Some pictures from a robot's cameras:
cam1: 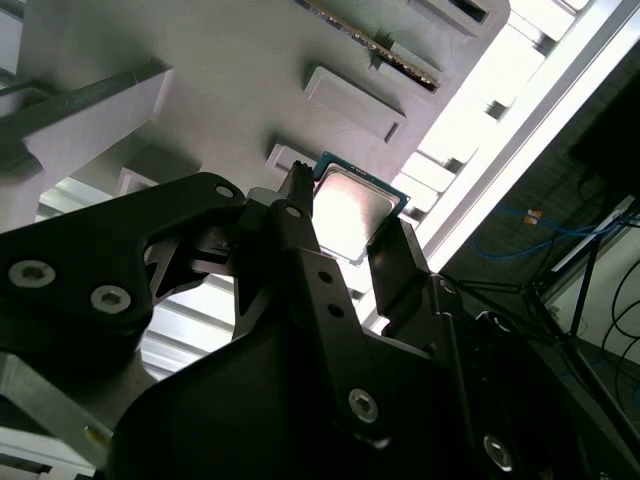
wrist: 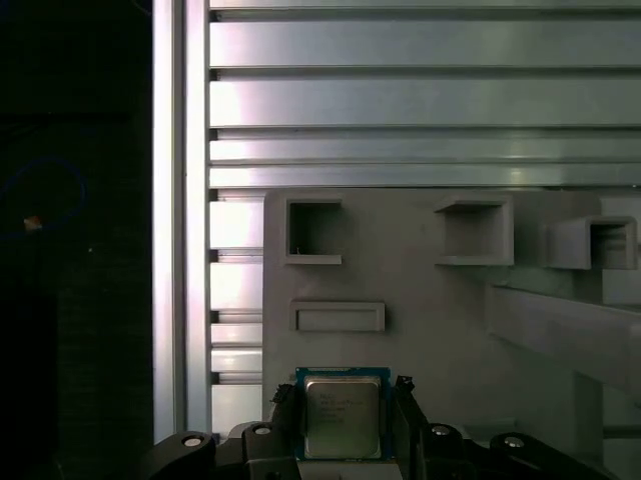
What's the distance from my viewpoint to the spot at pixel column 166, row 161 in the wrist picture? Close to 25.9 centimeters.
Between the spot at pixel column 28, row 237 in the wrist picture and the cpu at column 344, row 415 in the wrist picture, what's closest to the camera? It looks like the cpu at column 344, row 415 in the wrist picture is nearer.
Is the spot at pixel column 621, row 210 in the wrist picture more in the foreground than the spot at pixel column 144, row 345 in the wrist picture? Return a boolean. True
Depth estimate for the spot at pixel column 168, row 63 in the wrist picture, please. Approximately 25.9 centimeters.
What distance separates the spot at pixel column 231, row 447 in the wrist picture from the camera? Roughly 11.3 centimeters from the viewpoint.
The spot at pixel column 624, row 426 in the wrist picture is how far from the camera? Approximately 25.9 centimeters.
